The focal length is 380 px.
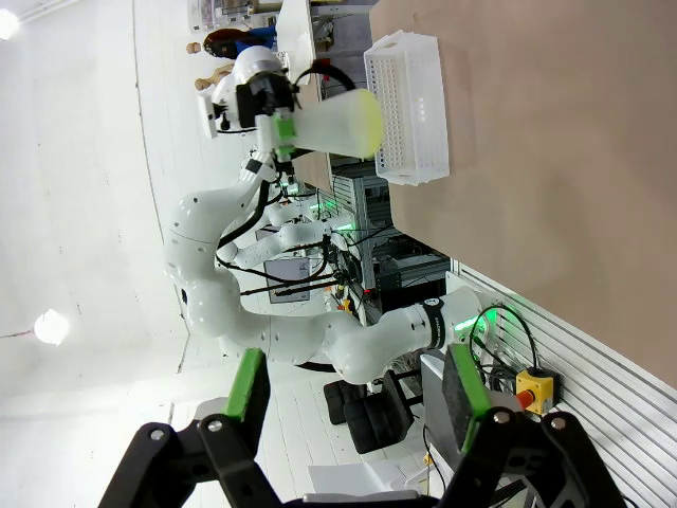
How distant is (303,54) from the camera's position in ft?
5.307

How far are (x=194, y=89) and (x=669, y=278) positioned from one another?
3.980 meters

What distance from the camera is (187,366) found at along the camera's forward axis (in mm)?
3631

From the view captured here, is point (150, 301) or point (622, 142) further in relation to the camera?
point (150, 301)

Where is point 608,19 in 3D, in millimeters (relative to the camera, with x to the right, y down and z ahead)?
(282, -253, 274)

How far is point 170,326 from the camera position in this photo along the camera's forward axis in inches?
156.81

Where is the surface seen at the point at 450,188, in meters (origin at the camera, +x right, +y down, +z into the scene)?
(0.208, -0.134, 0.703)

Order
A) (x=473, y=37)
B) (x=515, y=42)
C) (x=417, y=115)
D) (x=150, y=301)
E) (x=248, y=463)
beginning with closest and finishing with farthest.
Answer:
(x=248, y=463) → (x=515, y=42) → (x=473, y=37) → (x=417, y=115) → (x=150, y=301)

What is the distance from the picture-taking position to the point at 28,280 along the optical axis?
3.314m

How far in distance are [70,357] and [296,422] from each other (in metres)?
2.924

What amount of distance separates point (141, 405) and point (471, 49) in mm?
3767

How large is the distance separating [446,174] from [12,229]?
457.1 cm

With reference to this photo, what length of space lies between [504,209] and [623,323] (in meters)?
0.263

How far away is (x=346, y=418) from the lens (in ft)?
9.085

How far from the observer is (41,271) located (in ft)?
10.985

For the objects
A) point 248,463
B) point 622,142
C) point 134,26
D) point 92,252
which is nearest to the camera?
point 248,463

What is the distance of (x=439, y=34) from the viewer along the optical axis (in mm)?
593

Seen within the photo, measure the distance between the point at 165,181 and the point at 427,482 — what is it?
11.648 feet

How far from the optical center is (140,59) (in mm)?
3129

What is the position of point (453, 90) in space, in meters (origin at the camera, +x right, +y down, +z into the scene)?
(0.197, -0.296, 0.610)

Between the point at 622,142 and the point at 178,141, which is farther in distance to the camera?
the point at 178,141

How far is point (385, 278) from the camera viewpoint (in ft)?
7.022

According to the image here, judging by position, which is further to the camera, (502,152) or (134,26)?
(134,26)
